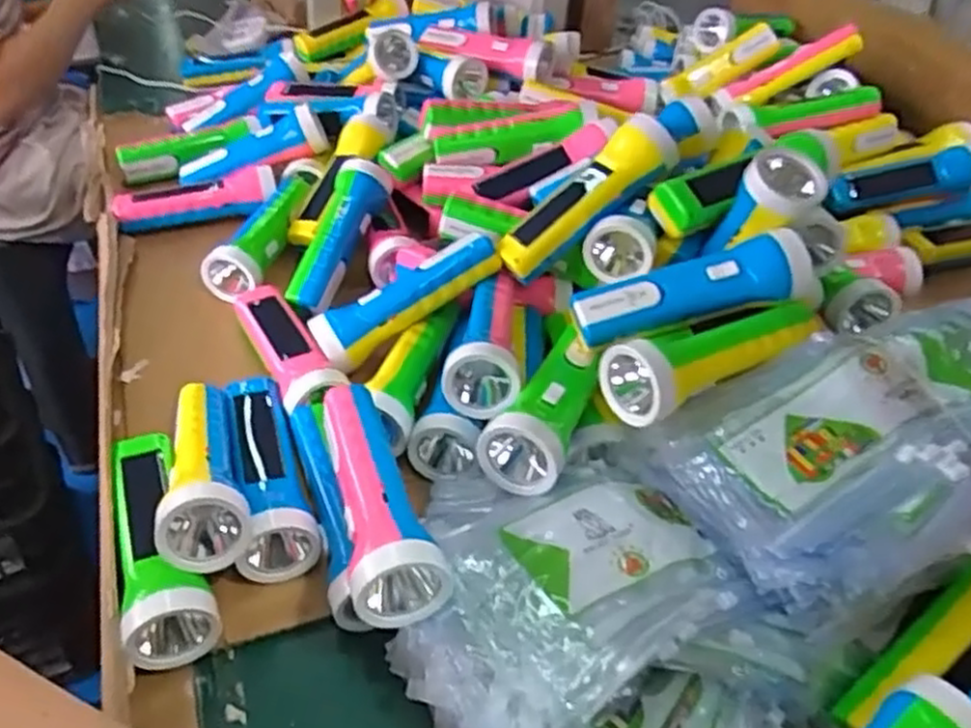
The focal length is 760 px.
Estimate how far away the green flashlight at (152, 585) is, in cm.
48.8
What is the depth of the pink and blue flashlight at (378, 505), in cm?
48.2
